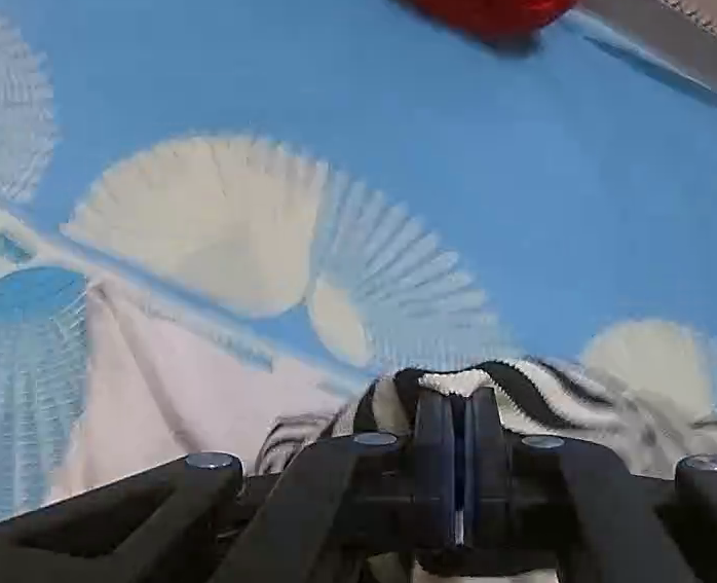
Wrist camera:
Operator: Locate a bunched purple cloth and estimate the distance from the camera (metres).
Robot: The camera can't see the bunched purple cloth from here.
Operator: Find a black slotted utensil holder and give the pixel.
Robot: This image doesn't seem to have a black slotted utensil holder in it.
